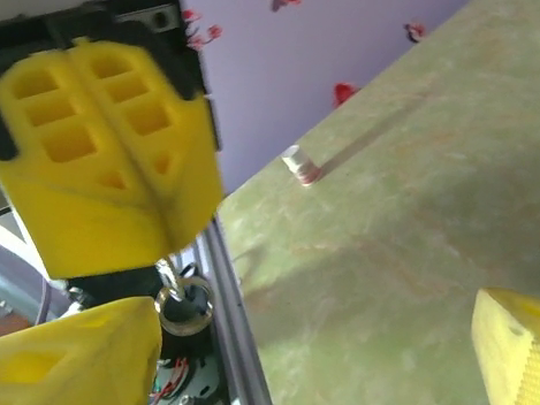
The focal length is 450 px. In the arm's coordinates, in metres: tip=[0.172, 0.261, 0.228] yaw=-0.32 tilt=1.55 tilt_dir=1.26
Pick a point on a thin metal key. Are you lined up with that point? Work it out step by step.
Thin metal key: at (172, 274)
Spot straight below the gripper: below the picture
Gap right in the picture ≈ -0.242 m
Gap up in the picture ≈ 0.269 m
Picture right, in the arm's axes = (cos(yaw), sin(yaw)) = (cos(-0.32), sin(-0.32)) = (0.949, -0.315)
Picture up, in the arm's axes = (-sin(yaw), cos(yaw)) = (0.315, 0.949)
Move = gap right · picture right + gap up · picture up = -0.242 · (0.949, -0.315) + 0.269 · (0.315, 0.949) = (-0.145, 0.332) m
New position = tip + move = (0.172, 0.261) + (-0.145, 0.332) = (0.027, 0.593) m
Length of the move = √((-0.145)² + 0.332²) = 0.362 m
Lined up (within 0.02 m)? 0.362 ≥ 0.02, so no
